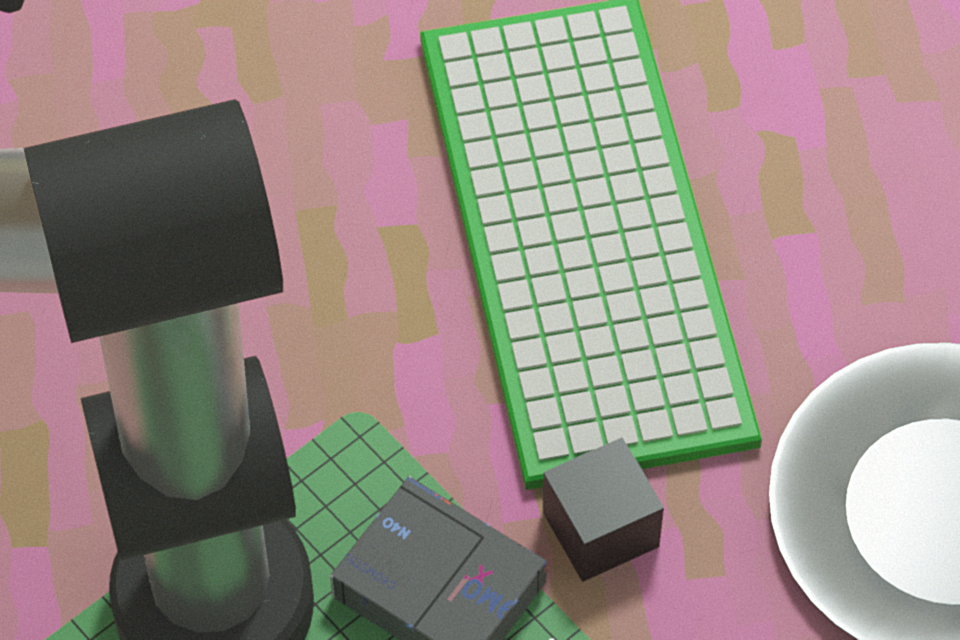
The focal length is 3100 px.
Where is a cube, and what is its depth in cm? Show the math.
Pixel: (602, 509)
Edges: (578, 456), (626, 561)
Span in pixels = sqrt((626 - 578)**2 + (561 - 456)**2) = 115 px
Physical span ~ 6.3 cm
Distance = focal length * physical span / span in pixels = 3100 * 6.3 / 115 = 169.8 cm
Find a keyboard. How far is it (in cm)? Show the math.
Pixel: (586, 239)
Edges: (473, 267), (698, 214)
Span in pixels = sqrt((698 - 473)**2 + (267 - 214)**2) = 231 px
Physical span ~ 13.1 cm
Distance = focal length * physical span / span in pixels = 3100 * 13.1 / 231 = 175.8 cm
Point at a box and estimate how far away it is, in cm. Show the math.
Pixel: (437, 571)
Edges: (364, 533), (513, 625)
Span in pixels = sqrt((513 - 364)**2 + (625 - 533)**2) = 175 px
Physical span ~ 9.2 cm
Distance = focal length * physical span / span in pixels = 3100 * 9.2 / 175 = 163.0 cm
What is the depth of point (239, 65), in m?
1.806
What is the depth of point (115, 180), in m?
1.197
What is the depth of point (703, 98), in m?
1.794
